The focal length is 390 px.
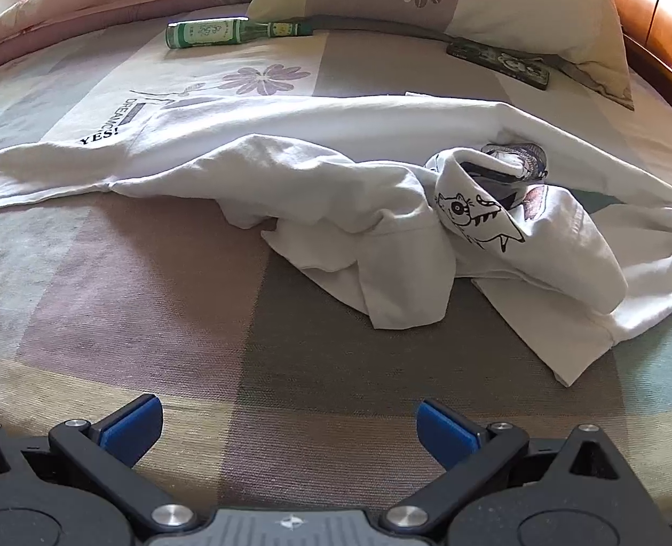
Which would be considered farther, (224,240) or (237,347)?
(224,240)

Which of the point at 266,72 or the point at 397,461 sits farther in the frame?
the point at 266,72

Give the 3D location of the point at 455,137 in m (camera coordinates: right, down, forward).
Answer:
(0.091, -0.103, 0.281)

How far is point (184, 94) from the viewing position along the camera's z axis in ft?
1.454

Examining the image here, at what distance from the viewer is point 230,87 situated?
446 millimetres

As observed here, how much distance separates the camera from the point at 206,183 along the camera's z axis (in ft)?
0.813

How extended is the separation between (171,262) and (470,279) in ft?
0.665

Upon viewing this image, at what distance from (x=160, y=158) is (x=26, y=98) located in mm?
518

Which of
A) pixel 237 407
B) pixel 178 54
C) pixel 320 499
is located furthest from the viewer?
pixel 178 54

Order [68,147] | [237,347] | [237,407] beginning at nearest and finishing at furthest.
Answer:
[237,407] → [237,347] → [68,147]

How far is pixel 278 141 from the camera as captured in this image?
233mm

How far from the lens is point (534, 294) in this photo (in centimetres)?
23.7

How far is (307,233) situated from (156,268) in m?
0.109

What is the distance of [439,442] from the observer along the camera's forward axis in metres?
0.110

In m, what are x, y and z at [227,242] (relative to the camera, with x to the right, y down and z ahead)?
(-0.076, -0.022, 0.271)

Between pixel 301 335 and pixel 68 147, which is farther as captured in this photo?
pixel 68 147

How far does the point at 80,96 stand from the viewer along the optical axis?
469 millimetres

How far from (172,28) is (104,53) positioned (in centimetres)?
20.0

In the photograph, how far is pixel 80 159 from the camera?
321mm

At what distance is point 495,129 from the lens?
27.7 cm

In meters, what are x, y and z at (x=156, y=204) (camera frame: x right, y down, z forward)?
(-0.144, -0.059, 0.299)

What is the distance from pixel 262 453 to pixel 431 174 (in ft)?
0.597

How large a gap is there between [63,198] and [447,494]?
0.391 m
